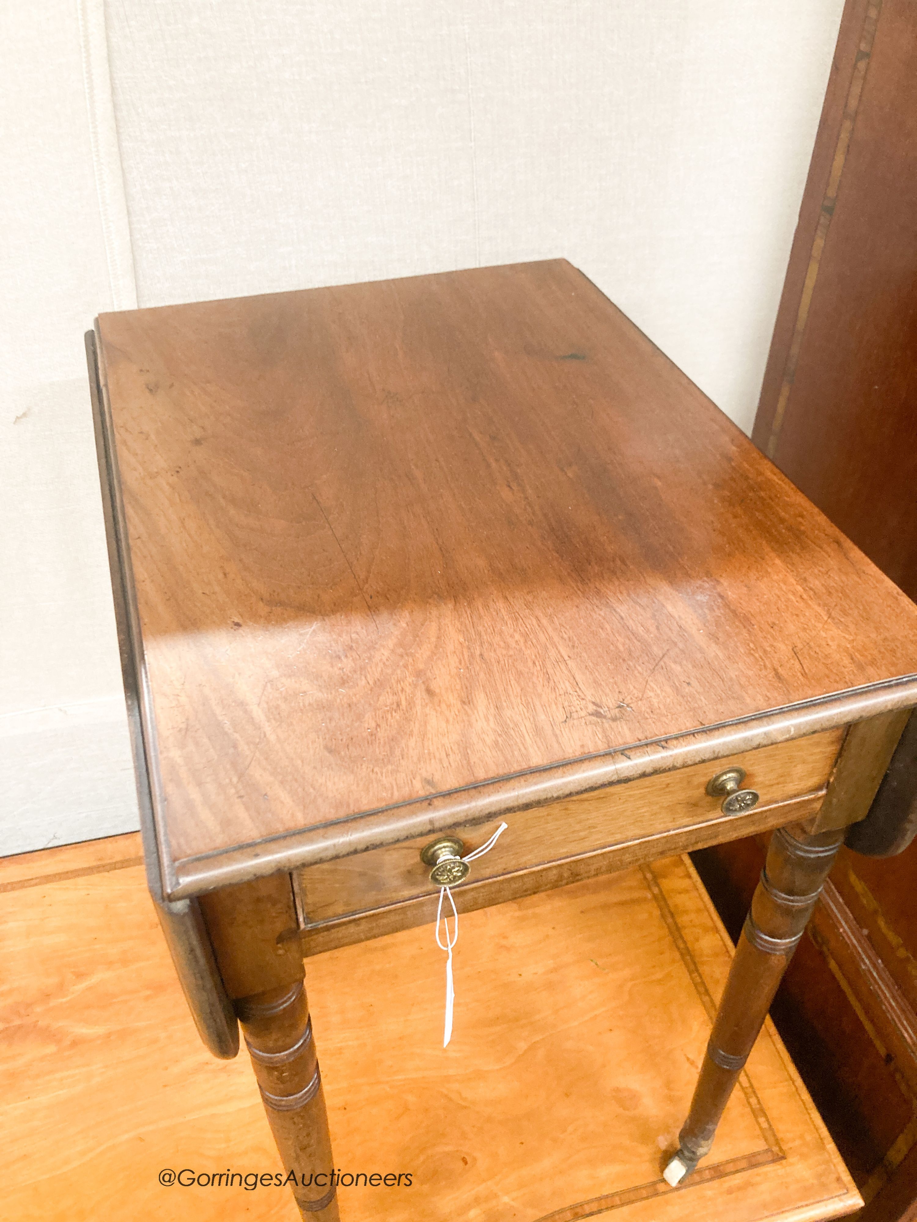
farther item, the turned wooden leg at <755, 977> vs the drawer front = turned wooden leg
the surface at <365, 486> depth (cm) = 93.8
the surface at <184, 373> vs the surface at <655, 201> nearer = surface at <184, 373>
